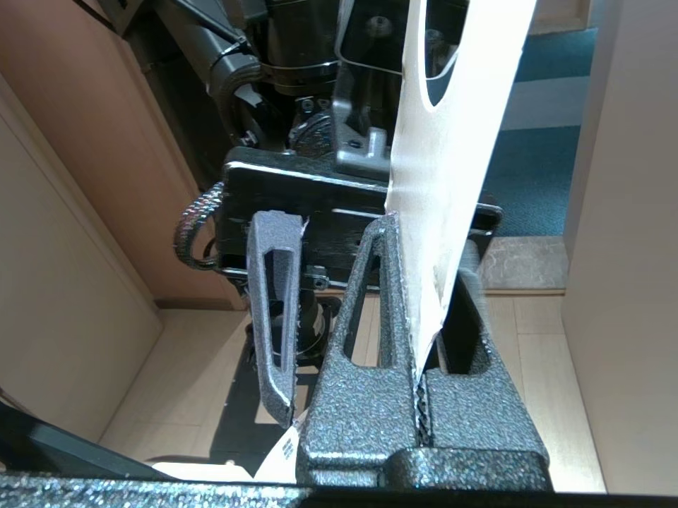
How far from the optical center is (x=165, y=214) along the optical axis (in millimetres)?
1366

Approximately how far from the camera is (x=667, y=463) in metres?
0.611

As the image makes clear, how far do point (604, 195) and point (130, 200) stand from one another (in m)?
1.213

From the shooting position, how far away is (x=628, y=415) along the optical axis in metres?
0.740

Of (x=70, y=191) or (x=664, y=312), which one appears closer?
(x=664, y=312)

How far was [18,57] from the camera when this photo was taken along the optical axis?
1.093 metres

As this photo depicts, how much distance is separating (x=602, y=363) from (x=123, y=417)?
4.135 feet

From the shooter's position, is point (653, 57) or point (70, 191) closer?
point (653, 57)

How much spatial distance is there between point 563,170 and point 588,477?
3.305 feet

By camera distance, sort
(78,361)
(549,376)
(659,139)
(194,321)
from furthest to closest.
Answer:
(194,321)
(78,361)
(549,376)
(659,139)

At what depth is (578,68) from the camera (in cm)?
181.2

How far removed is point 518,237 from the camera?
1.407 metres

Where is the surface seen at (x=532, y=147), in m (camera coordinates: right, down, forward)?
(0.701, -0.385, 1.623)

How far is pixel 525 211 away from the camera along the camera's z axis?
1.444 metres

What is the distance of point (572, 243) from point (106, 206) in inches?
52.43

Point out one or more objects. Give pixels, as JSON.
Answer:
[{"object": "card", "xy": [445, 176]}]

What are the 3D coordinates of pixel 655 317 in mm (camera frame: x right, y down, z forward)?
(450, 90, 623)

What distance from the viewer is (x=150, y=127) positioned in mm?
1193
